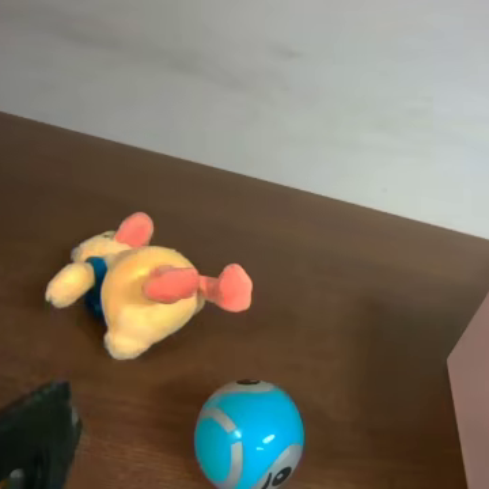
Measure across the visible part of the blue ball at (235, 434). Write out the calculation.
Real size ≈ 5.6 cm
Edges: (194, 434), (303, 434)
Size in the image = 303 − 194 = 109 px
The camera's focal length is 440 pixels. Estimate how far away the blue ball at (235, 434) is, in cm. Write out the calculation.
Depth = focal length × real size / size in the image = 440 × 5.6 / 109 = 22.6 cm
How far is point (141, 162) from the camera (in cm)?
56.2
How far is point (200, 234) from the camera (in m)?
0.455
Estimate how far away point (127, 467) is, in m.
0.237
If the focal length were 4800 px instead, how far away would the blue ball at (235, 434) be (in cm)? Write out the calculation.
Depth = focal length × real size / size in the image = 4800 × 5.6 / 109 = 246.6 cm
